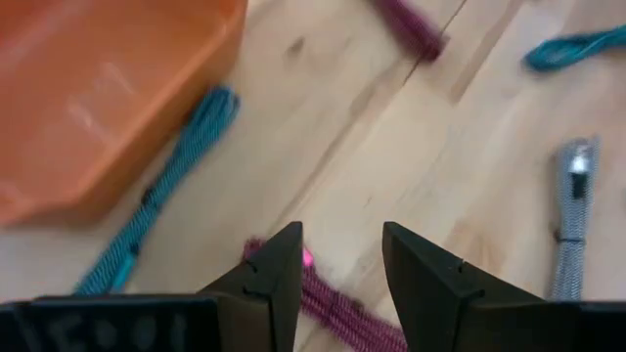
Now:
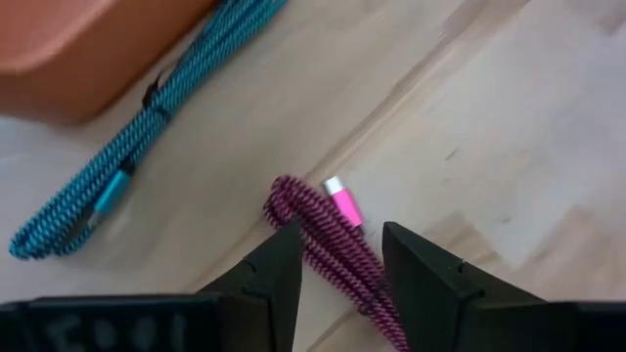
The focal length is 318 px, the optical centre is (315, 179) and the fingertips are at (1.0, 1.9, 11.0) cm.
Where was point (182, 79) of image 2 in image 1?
[168, 180]
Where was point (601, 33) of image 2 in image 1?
[450, 102]
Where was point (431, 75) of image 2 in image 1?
[345, 148]
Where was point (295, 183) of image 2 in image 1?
[260, 241]
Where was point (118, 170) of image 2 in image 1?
[128, 255]
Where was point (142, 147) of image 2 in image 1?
[143, 234]
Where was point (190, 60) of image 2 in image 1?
[172, 164]
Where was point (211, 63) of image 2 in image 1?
[189, 163]
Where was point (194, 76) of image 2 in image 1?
[176, 176]
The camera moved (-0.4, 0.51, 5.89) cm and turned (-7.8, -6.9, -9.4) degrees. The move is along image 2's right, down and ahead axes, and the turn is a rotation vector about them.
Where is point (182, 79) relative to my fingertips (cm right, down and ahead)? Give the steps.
In image 1: (168, 180)
Lens distortion: small
Corrected for the turn = (168, 180) rotated by (7.8, 6.9, 9.4) degrees = (216, 117)
Disparity in y = 117 - 79 = 38 px
Pixels from centre = 117 - 179 = -62 px
Depth = (focal length * move down - pixels from centre * move ahead) / disparity = (318 * 0.51 - (-62) * 5.89) / 38 = (162.18 - (-365.18)) / 38 = 527.36 / 38 = 13.9 cm
Right of the camera = (x - centre x) * depth / focal length = (182 - 315) * 13.9 / 318 = -5.8 cm
Down from the camera = (y - centre y) * depth / focal length = (79 - 179) * 13.9 / 318 = -4.4 cm
Offset = (right, down, depth) - fingertips = (-5.8, -4.4, 13.9) - (1.0, 1.9, 11.0) = (-6.8, -6.3, 2.9) cm
If I closed now, would that point be between the fingertips? no
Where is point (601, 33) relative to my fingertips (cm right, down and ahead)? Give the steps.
In image 1: (450, 102)
Lens distortion: small
Corrected for the turn = (450, 102) rotated by (7.8, 6.9, 9.4) degrees = (521, 77)
Disparity in x = 521 - 601 = -80 px
Pixels from centre = 521 - 315 = 206 px
Depth = (focal length * move right - pixels from centre * move ahead) / disparity = (318 * (-0.4) - 206 * 5.89) / (-80) = (-127.2 - 1213.34) / (-80) = -1340.54 / (-80) = 16.8 cm
Right of the camera ≈ 15.3 cm
Down from the camera ≈ -7.8 cm
Offset = (right, down, depth) - fingertips = (15.3, -7.8, 16.8) - (1.0, 1.9, 11.0) = (14.3, -9.7, 5.8) cm
If I closed now, would that point be between the fingertips? no
